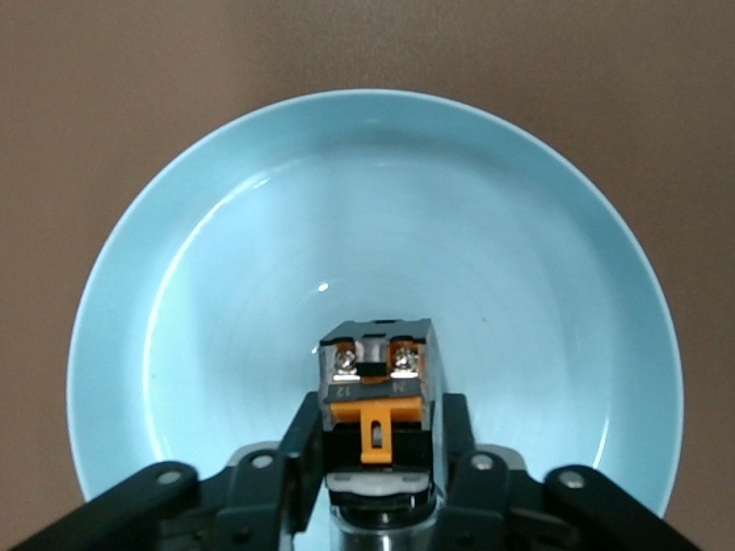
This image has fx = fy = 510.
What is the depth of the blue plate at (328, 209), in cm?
15.4
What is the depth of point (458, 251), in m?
0.163
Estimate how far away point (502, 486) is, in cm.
10.9
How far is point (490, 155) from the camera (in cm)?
15.7
